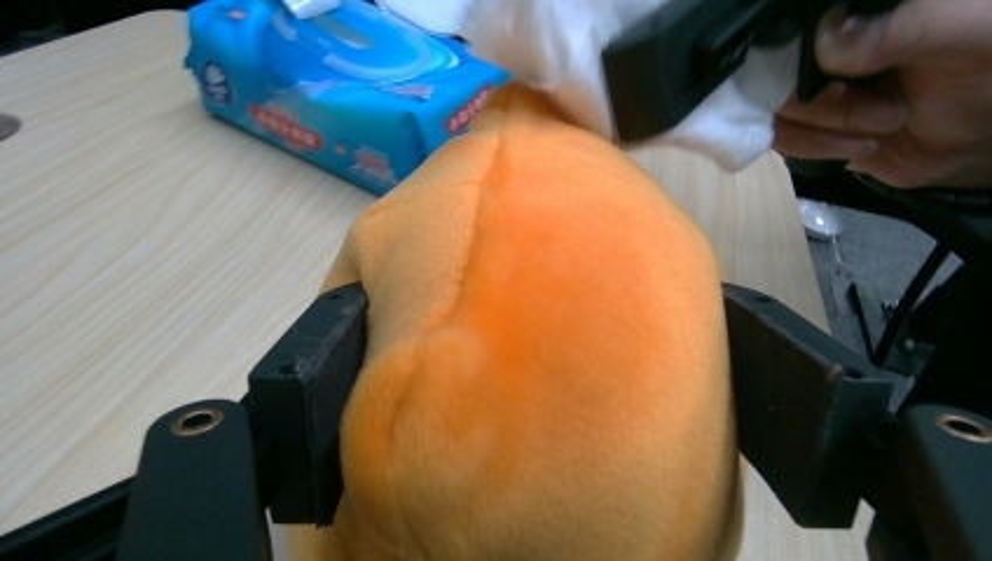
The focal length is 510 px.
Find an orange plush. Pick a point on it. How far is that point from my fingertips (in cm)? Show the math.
Where the fingertips would meet: at (539, 314), depth ≈ 11.4 cm
Orange plush: at (539, 351), depth ≈ 7.3 cm
Ahead = object depth - fingertip depth = 7.3 - 11.4 = -4.1 cm
Right of the fingertips ≈ -0.3 cm
Down from the fingertips ≈ 0.3 cm
Straight-line distance = sqrt(ahead^2 + right^2 + down^2) = sqrt((-4.1)^2 + (-0.3)^2 + 0.3^2) = 4.1 cm
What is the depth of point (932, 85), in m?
0.156
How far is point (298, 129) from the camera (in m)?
0.301
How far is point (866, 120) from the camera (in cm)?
16.7
